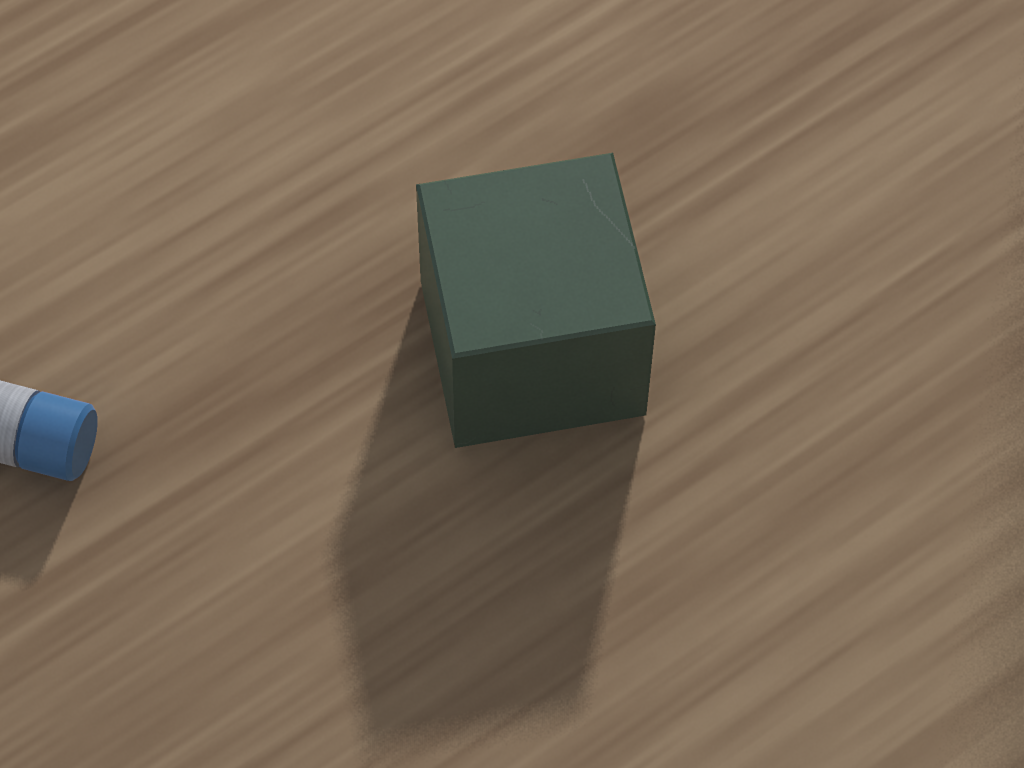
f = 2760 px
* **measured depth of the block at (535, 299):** 54.4 cm
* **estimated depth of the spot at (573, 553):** 56.3 cm
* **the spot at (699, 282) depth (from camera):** 59.2 cm
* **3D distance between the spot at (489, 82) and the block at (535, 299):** 8.9 cm
